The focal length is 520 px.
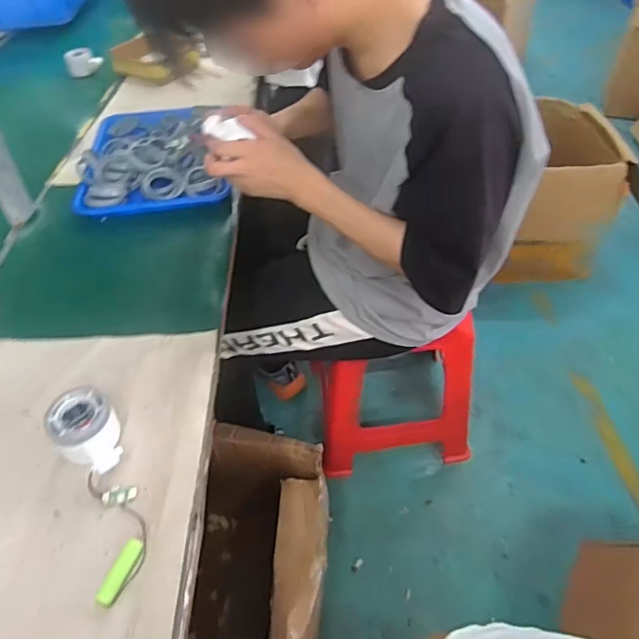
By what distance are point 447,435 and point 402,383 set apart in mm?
190

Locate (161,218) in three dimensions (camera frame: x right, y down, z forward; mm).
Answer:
(-256, -166, 816)

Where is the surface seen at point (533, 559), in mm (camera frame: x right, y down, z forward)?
(450, 495, 1186)

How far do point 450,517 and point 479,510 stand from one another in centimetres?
7.9

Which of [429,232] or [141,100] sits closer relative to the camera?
[429,232]

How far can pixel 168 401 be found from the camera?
0.58 m

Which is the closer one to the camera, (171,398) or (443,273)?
(171,398)

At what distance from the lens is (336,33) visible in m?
0.54

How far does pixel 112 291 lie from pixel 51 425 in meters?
0.28

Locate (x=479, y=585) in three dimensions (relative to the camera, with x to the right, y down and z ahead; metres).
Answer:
(0.324, 0.532, 1.152)

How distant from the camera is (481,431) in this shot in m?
1.42

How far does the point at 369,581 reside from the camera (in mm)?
1201

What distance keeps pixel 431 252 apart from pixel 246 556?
897 mm

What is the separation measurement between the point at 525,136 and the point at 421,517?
3.116ft

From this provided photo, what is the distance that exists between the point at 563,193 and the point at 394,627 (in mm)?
1310

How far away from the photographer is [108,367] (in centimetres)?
61.4

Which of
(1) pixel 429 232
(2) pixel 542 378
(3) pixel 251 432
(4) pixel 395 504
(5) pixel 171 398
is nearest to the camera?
(5) pixel 171 398

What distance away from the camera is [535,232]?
1.82 meters

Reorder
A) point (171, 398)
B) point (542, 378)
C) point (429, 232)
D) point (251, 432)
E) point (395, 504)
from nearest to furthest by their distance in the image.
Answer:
point (171, 398) < point (429, 232) < point (251, 432) < point (395, 504) < point (542, 378)

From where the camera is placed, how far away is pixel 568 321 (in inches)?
73.41

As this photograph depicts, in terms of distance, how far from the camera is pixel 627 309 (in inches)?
70.41

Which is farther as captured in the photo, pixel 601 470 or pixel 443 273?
pixel 601 470

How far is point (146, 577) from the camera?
46.4cm
